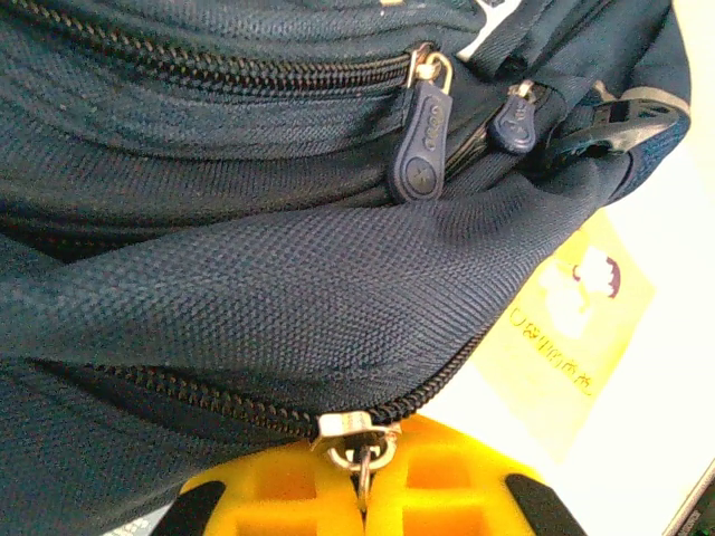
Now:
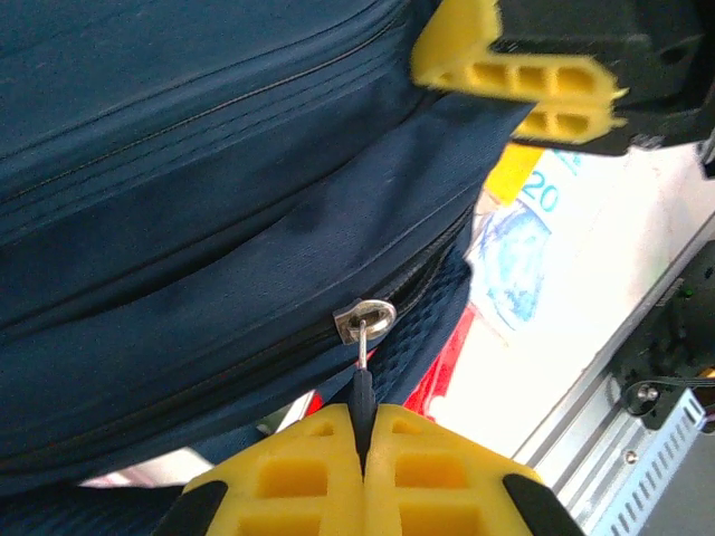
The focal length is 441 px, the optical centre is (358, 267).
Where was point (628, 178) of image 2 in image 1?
[653, 415]
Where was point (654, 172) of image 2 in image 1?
[675, 407]
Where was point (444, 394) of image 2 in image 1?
out of view
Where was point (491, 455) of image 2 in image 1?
on the gripper
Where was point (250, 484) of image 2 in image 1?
on the gripper
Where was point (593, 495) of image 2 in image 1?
out of view
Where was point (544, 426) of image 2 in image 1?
out of view
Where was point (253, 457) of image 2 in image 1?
on the gripper
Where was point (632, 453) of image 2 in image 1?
out of view
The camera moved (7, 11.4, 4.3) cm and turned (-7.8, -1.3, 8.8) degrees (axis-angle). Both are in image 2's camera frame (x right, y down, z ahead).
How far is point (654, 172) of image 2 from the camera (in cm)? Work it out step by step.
Match in image 1: (675, 407)
Lens distortion: small
With the camera's turn undone = (675, 407) rotated by (7.8, 1.3, -8.8) degrees = (695, 296)
Shift in y = 296 − 172 = 124 px
Pixels from centre = 296 − 267 = 29 px
Depth = (focal length × move down − pixels from centre × move ahead) ÷ shift = (441 × 11.4 − 29 × 4.3) ÷ 124 = (5027.4 − 124.7) ÷ 124 = 4902.7 ÷ 124 = 39.5 cm
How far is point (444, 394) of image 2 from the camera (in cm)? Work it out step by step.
Match in image 1: out of view, so can't triangulate
Depth ≈ 26.7 cm
